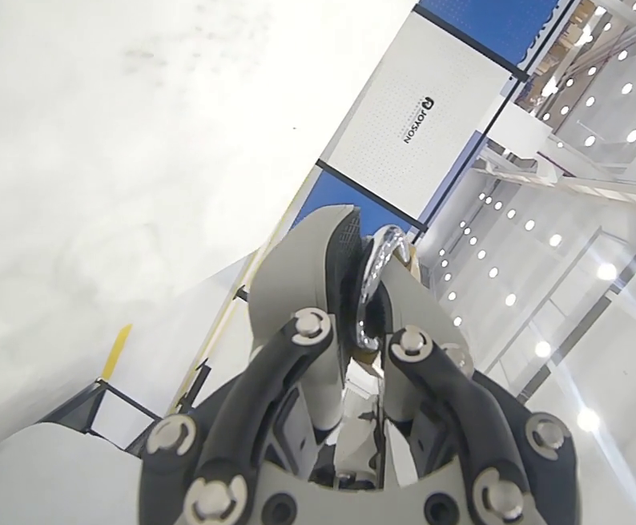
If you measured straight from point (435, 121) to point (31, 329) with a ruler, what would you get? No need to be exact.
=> 3.2 metres
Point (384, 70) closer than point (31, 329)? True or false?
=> False
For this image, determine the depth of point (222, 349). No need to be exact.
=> 4.6 metres
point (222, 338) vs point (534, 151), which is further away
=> Point (534, 151)
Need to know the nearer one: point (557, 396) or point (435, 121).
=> Point (435, 121)
